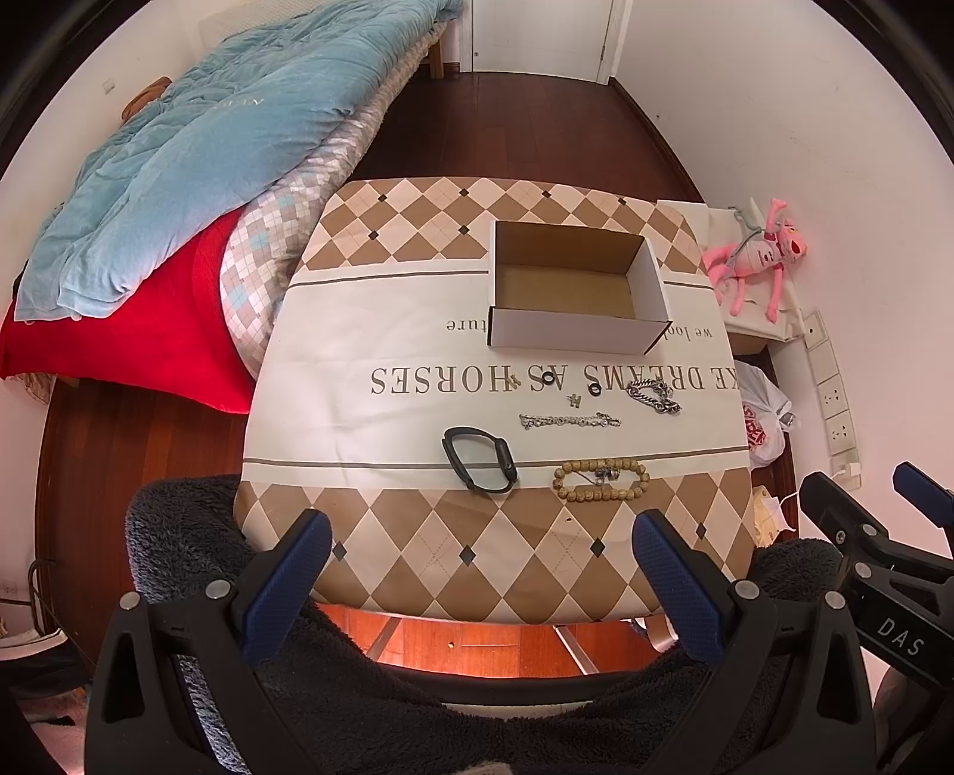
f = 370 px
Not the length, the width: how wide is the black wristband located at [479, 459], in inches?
From the image, the width of the black wristband located at [479, 459] is estimated at 2.1 inches.
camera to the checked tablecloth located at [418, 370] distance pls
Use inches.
The checked tablecloth located at [418, 370] sits 14.7 inches from the camera.
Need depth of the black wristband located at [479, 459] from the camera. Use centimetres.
Relative to the camera, the black wristband located at [479, 459] sits at a depth of 34.2 centimetres.
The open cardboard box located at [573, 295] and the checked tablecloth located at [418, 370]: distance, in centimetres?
The 3D distance between the open cardboard box located at [573, 295] and the checked tablecloth located at [418, 370] comes to 19.8 centimetres.
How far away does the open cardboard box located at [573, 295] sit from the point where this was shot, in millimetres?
The open cardboard box located at [573, 295] is at a depth of 406 millimetres.
